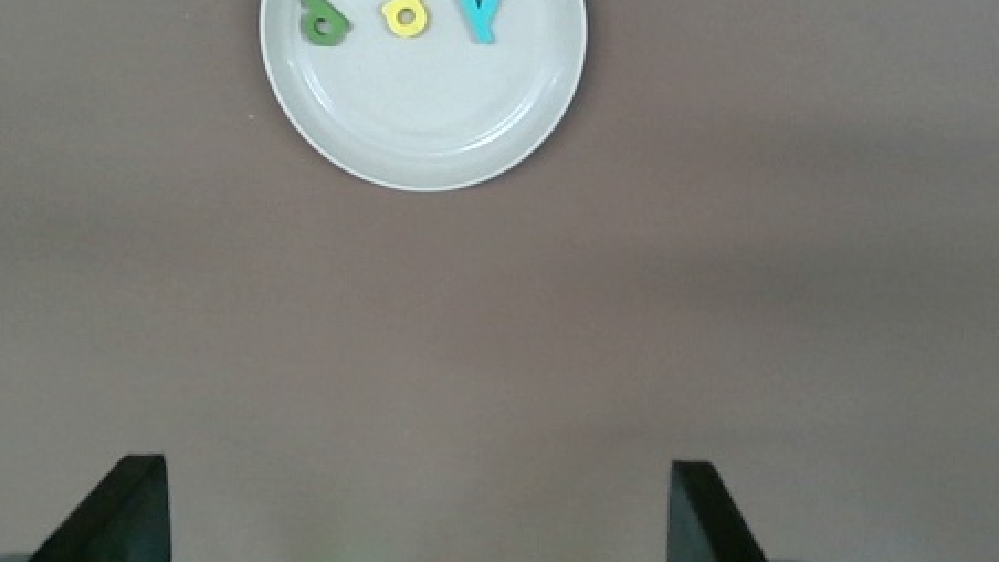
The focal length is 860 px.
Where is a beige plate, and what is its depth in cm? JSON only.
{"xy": [425, 122], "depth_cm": 55.5}
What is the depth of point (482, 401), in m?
0.620
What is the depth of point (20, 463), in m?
0.645
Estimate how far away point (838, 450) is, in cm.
62.6
